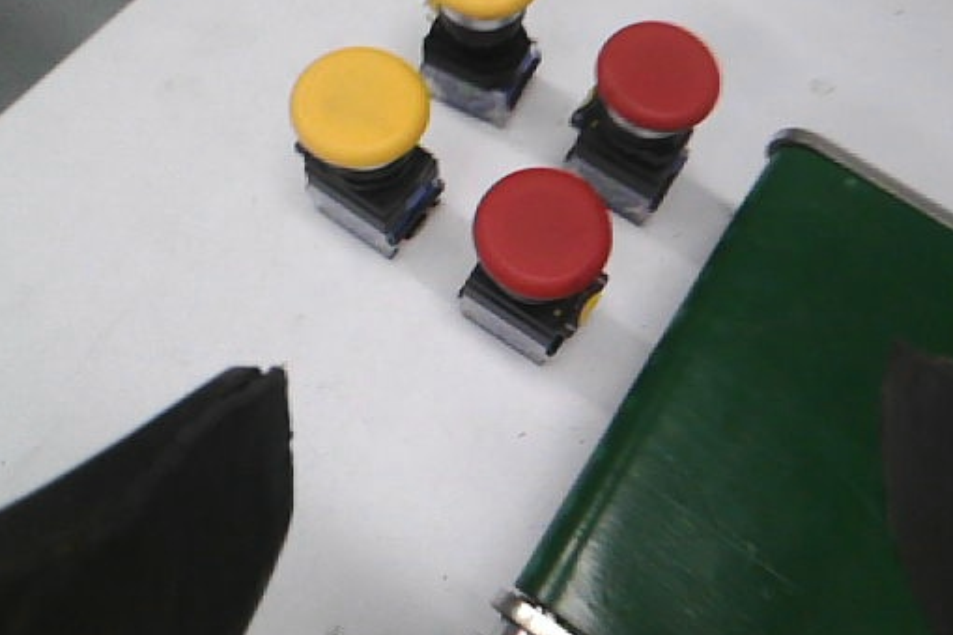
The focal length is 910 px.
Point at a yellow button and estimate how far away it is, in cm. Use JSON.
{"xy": [361, 101], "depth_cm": 25.5}
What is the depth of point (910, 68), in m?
0.38
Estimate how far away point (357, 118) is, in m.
0.25
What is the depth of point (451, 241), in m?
0.32
